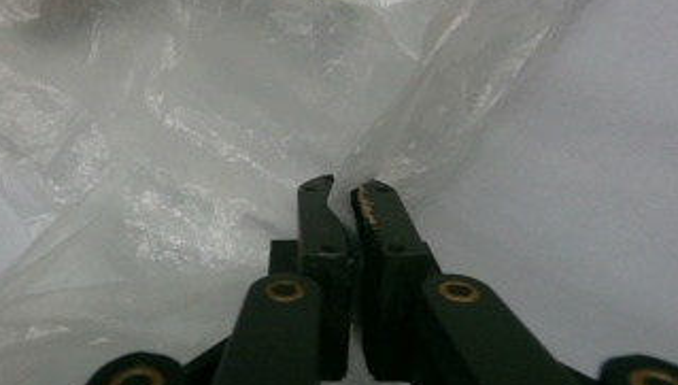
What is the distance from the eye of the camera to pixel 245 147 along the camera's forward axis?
0.444 feet

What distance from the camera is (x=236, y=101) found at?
14.4 centimetres

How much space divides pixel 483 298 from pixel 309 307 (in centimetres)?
2.4

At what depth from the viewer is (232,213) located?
0.420 feet

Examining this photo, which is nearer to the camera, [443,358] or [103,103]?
[443,358]

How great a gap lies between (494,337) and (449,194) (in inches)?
3.43

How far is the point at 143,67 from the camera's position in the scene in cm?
15.1

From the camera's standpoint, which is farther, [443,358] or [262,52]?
[262,52]

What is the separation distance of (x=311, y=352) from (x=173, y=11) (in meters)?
0.140

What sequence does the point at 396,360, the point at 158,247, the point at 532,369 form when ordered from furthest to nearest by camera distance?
the point at 158,247, the point at 396,360, the point at 532,369

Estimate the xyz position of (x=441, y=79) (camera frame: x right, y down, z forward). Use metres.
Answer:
(0.030, -0.034, 0.140)

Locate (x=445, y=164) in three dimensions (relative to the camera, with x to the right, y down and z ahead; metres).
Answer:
(0.031, -0.008, 0.141)

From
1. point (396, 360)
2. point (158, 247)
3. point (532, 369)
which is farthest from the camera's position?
point (158, 247)

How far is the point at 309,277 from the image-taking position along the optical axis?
0.248ft

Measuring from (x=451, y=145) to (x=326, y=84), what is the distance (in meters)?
0.042

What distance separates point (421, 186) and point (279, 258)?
6.5 cm

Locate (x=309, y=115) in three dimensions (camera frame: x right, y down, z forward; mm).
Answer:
(-9, -23, 139)

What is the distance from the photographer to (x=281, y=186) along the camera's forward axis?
0.424ft

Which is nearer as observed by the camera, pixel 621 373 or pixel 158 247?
pixel 621 373

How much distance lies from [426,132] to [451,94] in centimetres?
1.5

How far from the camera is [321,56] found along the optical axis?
146mm

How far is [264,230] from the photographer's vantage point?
12.7cm

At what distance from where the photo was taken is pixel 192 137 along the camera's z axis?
0.452ft
